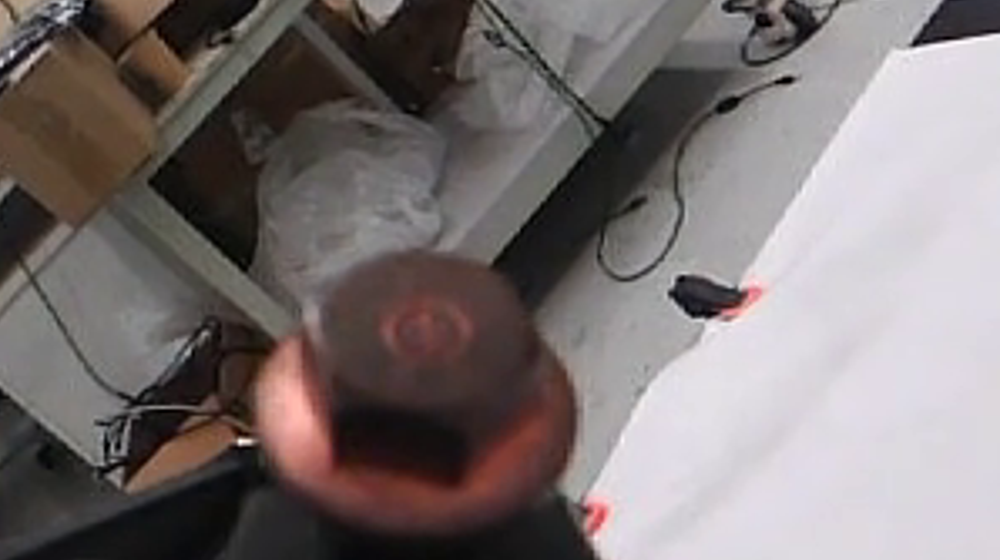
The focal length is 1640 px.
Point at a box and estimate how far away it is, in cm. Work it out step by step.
Pixel: (68, 132)
Opposite edges: (14, 76), (121, 182)
Size in pixels = sqrt((121 - 14)**2 + (182 - 76)**2) = 151 px
Physical size ~ 21.1 cm
Depth = focal length * physical size / size in pixels = 1640 * 21.1 / 151 = 229.2 cm
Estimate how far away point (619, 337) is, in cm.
248.9
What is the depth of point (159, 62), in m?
2.42
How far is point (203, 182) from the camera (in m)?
2.75
